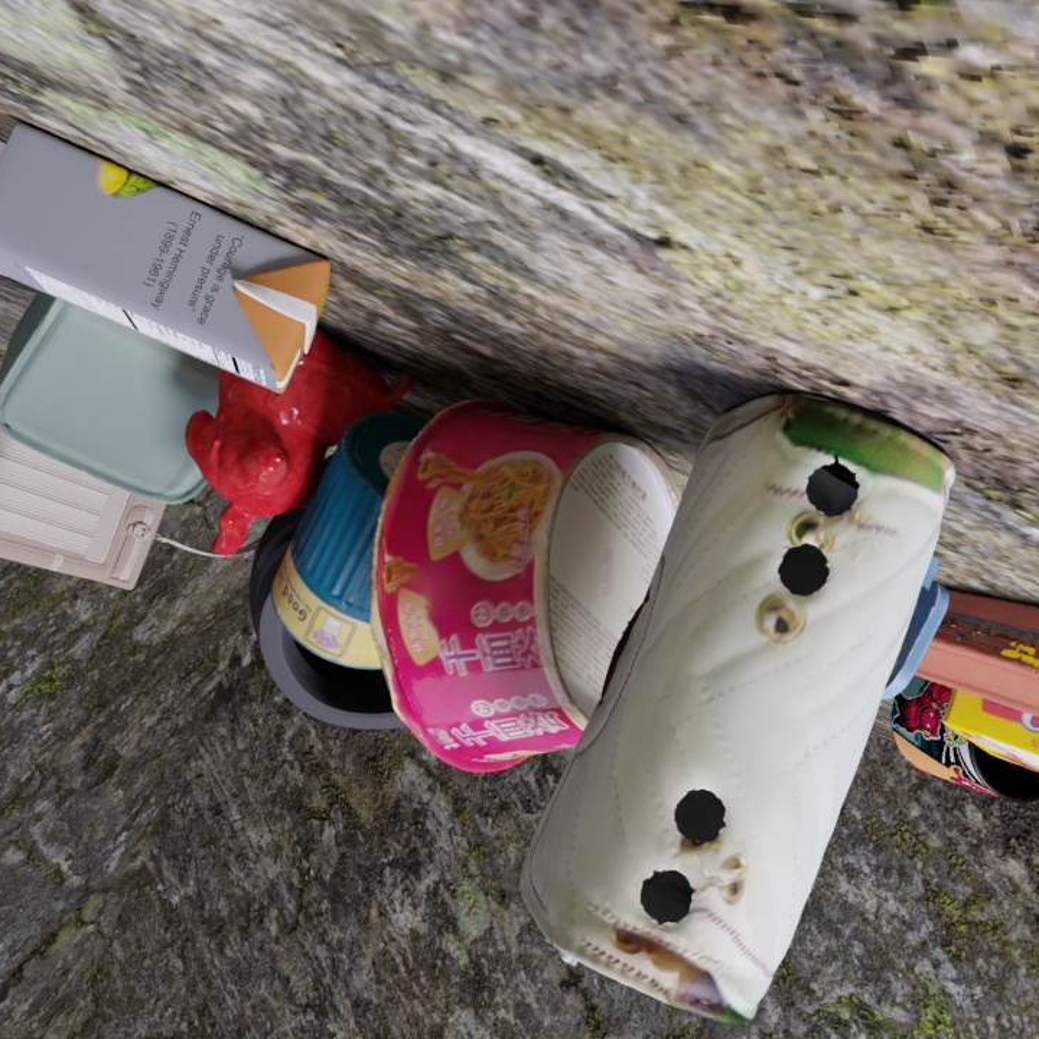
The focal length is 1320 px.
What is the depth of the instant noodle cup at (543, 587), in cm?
61.3
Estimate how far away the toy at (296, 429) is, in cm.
67.5
